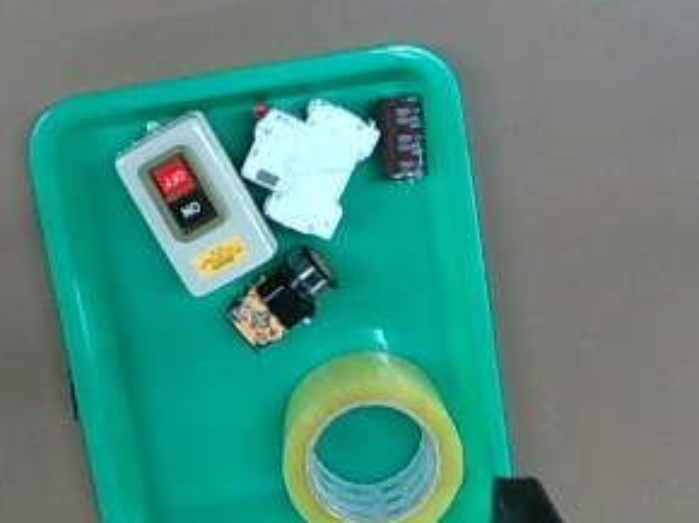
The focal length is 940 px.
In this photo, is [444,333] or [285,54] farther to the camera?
[444,333]

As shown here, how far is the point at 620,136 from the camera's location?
604 millimetres

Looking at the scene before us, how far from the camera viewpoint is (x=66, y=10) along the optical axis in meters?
0.552

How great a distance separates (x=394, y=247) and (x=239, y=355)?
123mm

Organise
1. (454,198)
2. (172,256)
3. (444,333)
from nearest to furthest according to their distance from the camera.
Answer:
(172,256) < (454,198) < (444,333)

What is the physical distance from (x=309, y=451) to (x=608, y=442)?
0.210 metres

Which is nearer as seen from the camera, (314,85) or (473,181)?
(314,85)

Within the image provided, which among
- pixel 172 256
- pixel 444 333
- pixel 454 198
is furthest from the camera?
pixel 444 333

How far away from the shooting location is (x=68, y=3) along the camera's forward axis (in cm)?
55.1

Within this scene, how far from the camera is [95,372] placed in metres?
0.590

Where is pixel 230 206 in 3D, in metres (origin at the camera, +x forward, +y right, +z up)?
(0.547, -0.071, 0.033)

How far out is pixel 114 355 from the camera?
605mm

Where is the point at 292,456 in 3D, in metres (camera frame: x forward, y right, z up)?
(0.590, -0.036, -0.118)

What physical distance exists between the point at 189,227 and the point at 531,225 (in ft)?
0.729

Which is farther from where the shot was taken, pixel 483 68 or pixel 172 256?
pixel 483 68

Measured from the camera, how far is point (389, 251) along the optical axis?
610 mm

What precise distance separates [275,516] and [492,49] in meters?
0.341

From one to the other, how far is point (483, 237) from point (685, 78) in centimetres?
16.3

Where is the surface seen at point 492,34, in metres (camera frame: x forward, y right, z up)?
(0.580, 0.089, 0.142)

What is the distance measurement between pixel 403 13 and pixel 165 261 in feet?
0.716

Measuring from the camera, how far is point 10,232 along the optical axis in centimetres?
58.6

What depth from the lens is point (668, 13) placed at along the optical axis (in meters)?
0.586

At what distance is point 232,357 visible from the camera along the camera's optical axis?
2.034 feet
